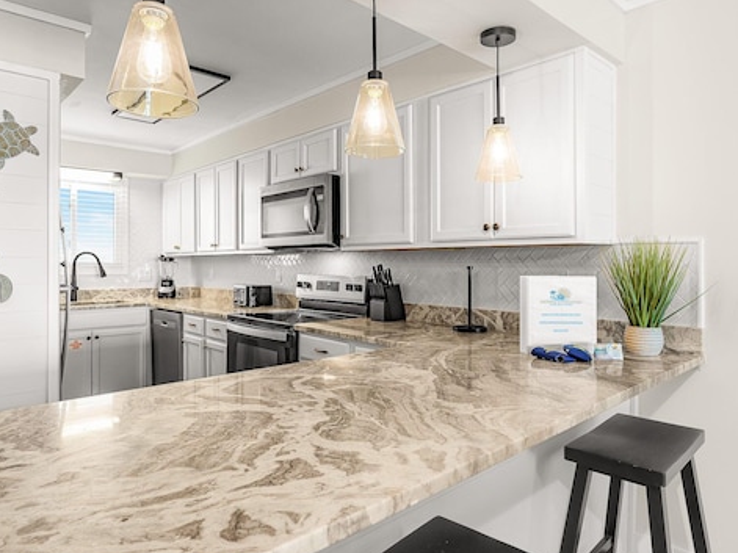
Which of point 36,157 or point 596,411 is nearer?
point 596,411

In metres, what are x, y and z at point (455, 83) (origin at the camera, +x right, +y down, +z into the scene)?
(0.42, -0.93, 2.53)

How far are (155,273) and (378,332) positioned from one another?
3.71m

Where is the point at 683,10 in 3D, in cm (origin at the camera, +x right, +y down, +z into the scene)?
(126, -107, 210)

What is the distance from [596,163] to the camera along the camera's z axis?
2.14m

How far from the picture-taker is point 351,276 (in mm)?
3621

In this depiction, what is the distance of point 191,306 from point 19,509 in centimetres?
401

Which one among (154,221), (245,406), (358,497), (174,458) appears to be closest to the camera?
(358,497)

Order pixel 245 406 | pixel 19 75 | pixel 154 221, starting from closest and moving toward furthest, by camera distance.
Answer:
pixel 245 406, pixel 19 75, pixel 154 221

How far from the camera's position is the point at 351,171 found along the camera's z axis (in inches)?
122

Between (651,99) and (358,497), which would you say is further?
(651,99)

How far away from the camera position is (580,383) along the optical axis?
148cm

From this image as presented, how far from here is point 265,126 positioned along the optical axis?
156 inches

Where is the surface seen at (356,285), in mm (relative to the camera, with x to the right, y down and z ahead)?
(-82, 63, 3447)

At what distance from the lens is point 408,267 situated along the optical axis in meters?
3.23

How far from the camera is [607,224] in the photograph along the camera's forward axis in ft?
7.29

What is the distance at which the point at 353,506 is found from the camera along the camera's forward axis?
717 mm

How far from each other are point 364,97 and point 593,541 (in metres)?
1.68

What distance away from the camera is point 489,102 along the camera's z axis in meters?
2.37

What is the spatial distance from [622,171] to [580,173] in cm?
32

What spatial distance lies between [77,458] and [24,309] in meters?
1.52

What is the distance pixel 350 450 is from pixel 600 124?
73.6 inches
